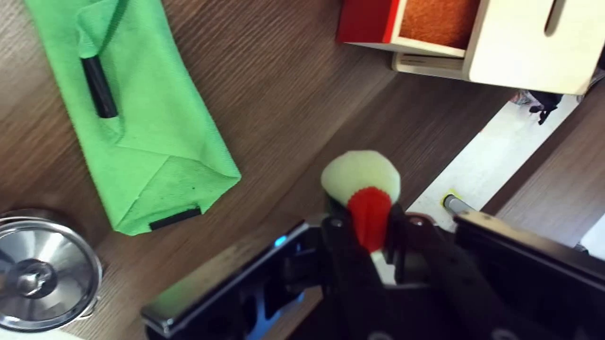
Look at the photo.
From the camera's viewpoint, the closer of the green cloth at <142, 128> and the yellow plush toy at <361, 173> is the yellow plush toy.
The surface at <102, 112> has a depth from the camera of 26.9 centimetres.
distance from the surface at <0, 49> to the surface at <102, 112> is roughly 7.8 centimetres
Measured from the camera, the surface at <38, 315> is 30.1 centimetres away.
The distance between the camera and the surface at <0, 49> comes out to 25.1 centimetres.
Of the surface at <341, 116> and the surface at <190, 19>, the one in front from the camera's view is the surface at <190, 19>.
From where the picture was taken, the surface at <31, 109> is about 27.1 centimetres away.
